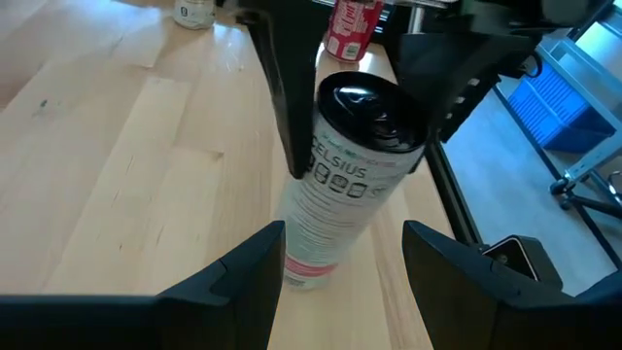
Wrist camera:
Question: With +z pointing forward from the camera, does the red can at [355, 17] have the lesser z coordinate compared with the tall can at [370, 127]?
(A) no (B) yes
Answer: A

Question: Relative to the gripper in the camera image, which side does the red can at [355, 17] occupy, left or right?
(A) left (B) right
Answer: B

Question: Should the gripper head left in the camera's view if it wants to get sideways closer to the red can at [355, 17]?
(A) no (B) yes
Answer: A

